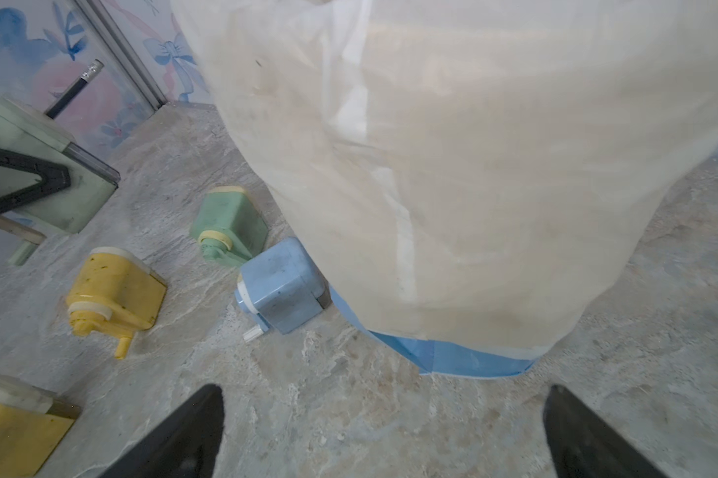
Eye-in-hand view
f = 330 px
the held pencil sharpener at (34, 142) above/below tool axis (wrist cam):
Up by 25 mm.
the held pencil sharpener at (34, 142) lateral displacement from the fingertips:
Left by 258 mm.
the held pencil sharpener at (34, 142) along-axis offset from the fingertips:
170 mm.
